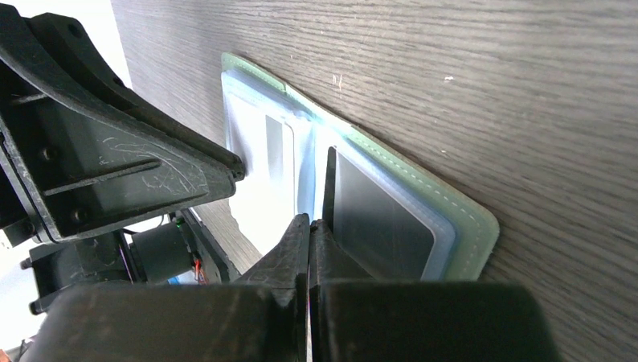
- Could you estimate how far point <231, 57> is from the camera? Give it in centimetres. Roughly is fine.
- Somewhere near 19 cm.
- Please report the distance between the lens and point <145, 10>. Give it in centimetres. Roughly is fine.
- Somewhere near 32 cm.
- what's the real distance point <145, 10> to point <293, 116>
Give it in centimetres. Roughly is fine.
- I'd say 27 cm.
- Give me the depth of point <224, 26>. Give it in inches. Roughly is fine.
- Depth: 7 in.
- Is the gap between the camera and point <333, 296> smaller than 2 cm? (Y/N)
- N.
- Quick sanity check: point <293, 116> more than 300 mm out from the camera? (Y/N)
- N.
